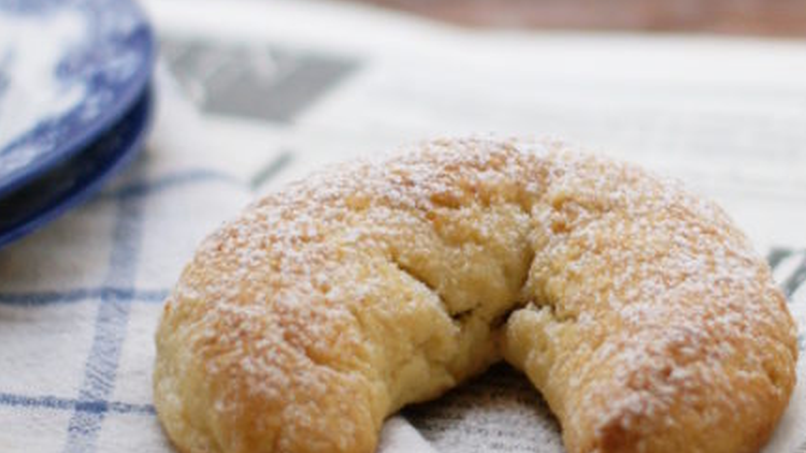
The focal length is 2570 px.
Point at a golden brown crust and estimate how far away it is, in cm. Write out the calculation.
Pixel: (464, 306)
Edge pixels: (161, 328), (788, 311)
Size in pixels = sqrt((788 - 161)^2 + (328 - 311)^2) = 627 px
Real size: about 11.5 cm
Depth = focal length * real size / size in pixels = 2570 * 11.5 / 627 = 47.1 cm
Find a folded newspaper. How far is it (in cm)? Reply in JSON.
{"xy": [748, 137], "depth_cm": 58.4}
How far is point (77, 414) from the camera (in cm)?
48.1
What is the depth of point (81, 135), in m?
0.54
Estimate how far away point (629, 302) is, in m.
0.47
